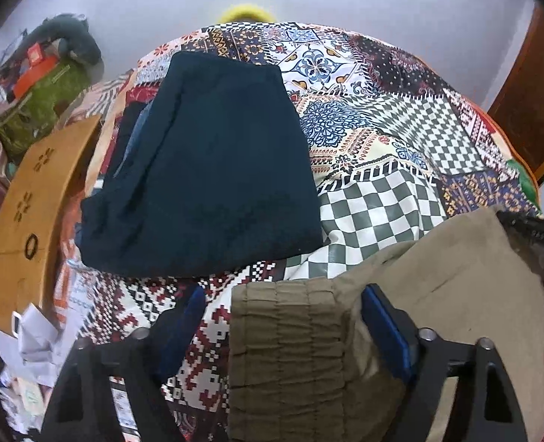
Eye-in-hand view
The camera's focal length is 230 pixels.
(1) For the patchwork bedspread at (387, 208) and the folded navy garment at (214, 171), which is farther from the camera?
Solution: It's the folded navy garment.
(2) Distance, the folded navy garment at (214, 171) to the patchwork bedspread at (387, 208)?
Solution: Roughly 16.8 centimetres in a straight line.
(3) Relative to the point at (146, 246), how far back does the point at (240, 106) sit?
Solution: Just about 7.4 centimetres.
